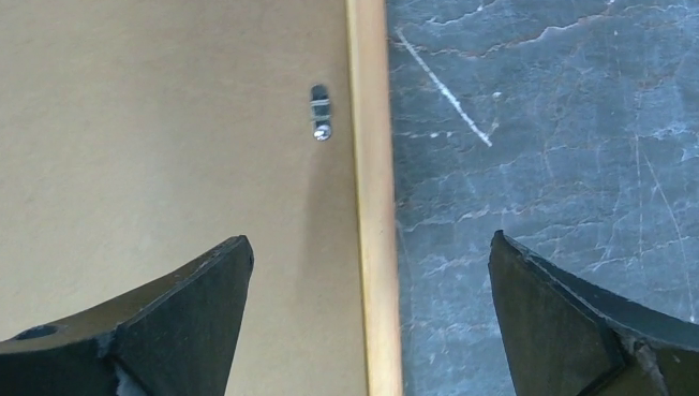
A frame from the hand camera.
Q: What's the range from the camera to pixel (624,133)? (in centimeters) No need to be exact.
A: 22
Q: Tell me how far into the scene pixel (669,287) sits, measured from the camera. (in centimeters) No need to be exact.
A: 23
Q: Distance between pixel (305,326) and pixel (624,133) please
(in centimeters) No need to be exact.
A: 18
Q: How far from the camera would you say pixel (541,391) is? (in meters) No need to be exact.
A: 0.10
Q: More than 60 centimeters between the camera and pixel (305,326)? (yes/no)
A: no
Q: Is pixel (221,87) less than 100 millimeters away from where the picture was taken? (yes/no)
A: no
